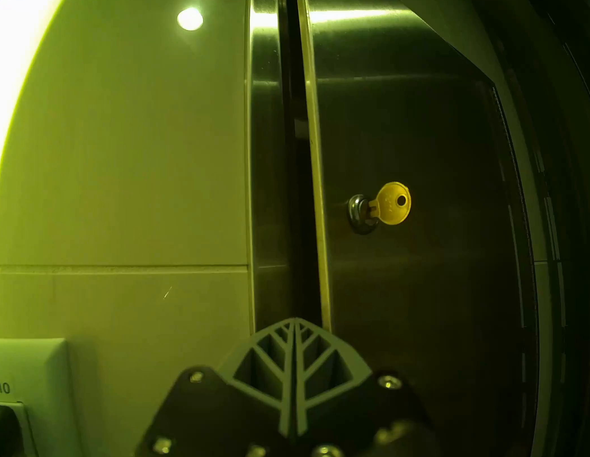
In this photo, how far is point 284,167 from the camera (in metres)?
0.166

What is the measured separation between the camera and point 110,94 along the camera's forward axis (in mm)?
129

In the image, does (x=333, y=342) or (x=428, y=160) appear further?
(x=428, y=160)

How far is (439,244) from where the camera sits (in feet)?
0.643

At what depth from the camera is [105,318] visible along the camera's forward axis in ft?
0.359

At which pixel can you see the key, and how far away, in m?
(393,202), 0.131 m

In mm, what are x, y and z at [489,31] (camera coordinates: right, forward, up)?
(444, 529, 459)

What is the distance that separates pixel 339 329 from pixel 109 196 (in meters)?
0.128

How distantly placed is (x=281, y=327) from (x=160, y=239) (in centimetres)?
7.2

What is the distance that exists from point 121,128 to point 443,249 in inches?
8.68

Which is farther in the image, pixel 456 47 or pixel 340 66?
pixel 456 47

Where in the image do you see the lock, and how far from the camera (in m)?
(358,214), 0.147 m

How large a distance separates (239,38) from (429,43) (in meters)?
0.210

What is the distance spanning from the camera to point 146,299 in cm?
11.9

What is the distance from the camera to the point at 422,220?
188mm

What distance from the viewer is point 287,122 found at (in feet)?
0.565

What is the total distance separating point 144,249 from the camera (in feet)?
0.405

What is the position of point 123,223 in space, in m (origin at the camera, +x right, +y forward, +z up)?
(-0.080, 0.121, 0.003)
